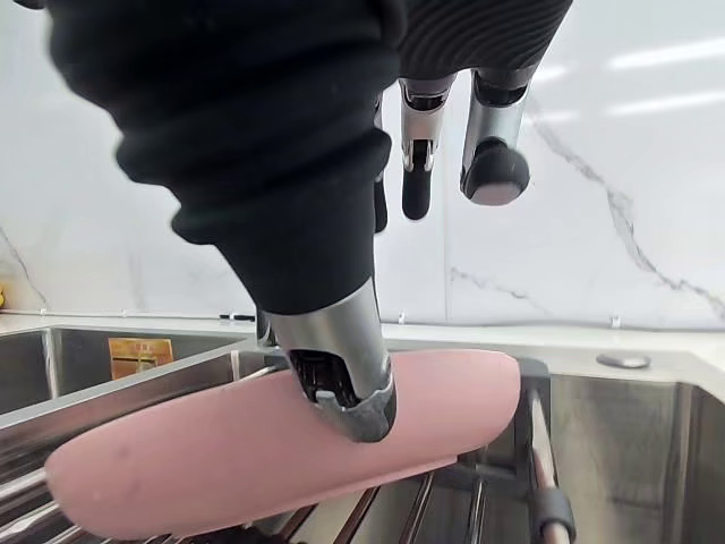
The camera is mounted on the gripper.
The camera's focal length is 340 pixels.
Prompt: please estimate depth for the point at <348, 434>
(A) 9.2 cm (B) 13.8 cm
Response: A

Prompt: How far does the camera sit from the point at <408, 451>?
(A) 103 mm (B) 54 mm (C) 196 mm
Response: A

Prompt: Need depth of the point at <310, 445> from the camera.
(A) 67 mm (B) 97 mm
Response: B

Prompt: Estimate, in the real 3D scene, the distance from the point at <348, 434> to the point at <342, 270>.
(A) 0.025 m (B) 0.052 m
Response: B

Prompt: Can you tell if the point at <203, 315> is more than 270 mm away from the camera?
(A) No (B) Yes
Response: B

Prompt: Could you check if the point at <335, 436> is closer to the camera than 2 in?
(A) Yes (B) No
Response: B

